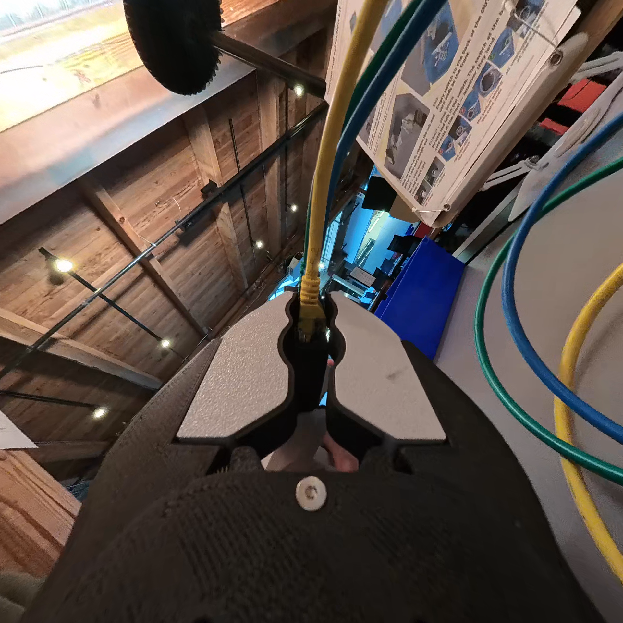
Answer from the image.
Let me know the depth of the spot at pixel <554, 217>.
The depth is 31.0 cm.

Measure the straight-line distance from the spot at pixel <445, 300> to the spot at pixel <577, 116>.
173.6 cm or so.

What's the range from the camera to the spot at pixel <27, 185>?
Estimated at 142.5 cm.

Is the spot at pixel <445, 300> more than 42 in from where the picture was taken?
No

